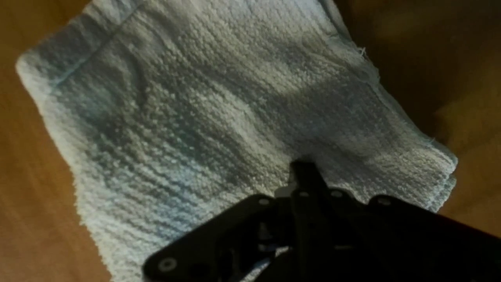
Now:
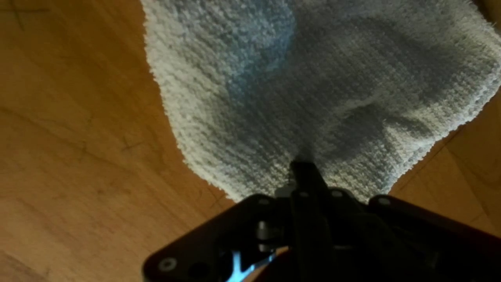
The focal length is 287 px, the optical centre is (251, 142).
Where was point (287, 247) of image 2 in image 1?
on the gripper
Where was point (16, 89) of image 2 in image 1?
out of view
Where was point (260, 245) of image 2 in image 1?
on the gripper
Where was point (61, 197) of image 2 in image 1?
out of view
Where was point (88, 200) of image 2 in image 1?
out of view
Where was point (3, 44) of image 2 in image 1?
out of view
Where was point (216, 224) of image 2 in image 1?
on the gripper
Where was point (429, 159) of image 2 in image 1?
out of view
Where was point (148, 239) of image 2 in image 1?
out of view
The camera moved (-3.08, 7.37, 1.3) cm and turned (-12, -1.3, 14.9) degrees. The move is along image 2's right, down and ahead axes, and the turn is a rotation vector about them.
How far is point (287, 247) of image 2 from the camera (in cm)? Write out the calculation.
Same point in image 1: it moves with the camera, so can't triangulate
Estimated depth ≈ 12.6 cm
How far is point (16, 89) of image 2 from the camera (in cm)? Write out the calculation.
Same point in image 1: out of view, so can't triangulate
Estimated depth ≈ 13.2 cm
